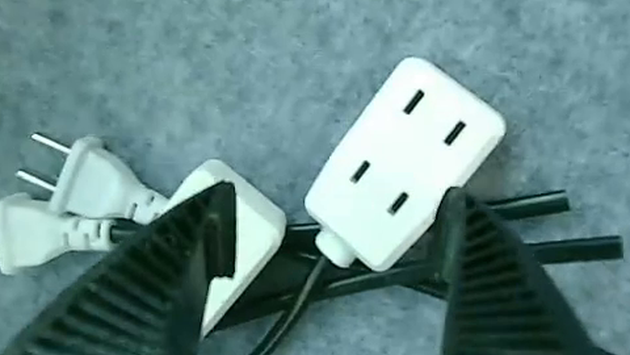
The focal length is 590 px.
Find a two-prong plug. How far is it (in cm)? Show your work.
Location: (96, 186)
Opposite edges: (88, 217), (98, 138)
Apparent span = sqrt((98 - 88)**2 + (217 - 138)**2) = 80 px
Actual span ~ 2.6 cm
Depth = focal length * actual span / apparent span = 590 * 2.6 / 80 = 19.2 cm
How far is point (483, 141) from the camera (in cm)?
16.2
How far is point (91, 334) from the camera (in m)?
0.087
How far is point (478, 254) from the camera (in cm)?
10.6
